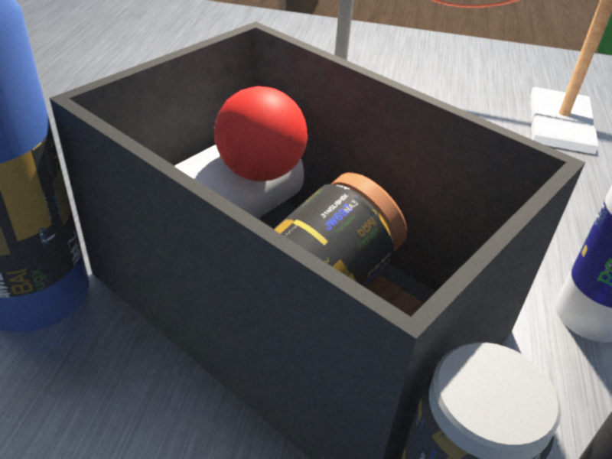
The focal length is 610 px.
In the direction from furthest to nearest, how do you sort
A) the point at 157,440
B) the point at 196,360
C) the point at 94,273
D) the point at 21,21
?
1. the point at 94,273
2. the point at 196,360
3. the point at 157,440
4. the point at 21,21

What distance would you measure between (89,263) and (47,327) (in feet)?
0.212

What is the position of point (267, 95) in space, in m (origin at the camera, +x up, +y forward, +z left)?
(0.094, 0.426, 0.027)

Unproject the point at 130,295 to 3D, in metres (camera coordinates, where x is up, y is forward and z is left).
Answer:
(-0.053, 0.490, 0.141)

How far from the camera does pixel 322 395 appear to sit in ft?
1.174

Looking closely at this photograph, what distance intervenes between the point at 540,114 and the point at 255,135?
0.476 metres

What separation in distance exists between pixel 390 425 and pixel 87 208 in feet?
0.920

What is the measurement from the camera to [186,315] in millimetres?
435

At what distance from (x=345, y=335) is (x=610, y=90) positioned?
2.348 feet

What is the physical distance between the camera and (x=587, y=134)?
726 mm

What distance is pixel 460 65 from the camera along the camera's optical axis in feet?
2.893

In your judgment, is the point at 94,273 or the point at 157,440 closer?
the point at 157,440

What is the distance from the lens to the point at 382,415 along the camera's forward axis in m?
0.325

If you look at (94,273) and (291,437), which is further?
(94,273)

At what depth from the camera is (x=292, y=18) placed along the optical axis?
975 millimetres

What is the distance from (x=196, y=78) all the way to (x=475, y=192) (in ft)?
0.792

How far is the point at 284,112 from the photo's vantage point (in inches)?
16.68

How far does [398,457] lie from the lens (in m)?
0.382

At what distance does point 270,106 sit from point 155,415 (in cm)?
23.0

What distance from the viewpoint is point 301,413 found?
1.271ft

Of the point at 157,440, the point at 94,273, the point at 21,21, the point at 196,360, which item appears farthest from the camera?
the point at 94,273

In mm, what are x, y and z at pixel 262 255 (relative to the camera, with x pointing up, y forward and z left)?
(-14, 330, 24)

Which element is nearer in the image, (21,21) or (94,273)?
(21,21)
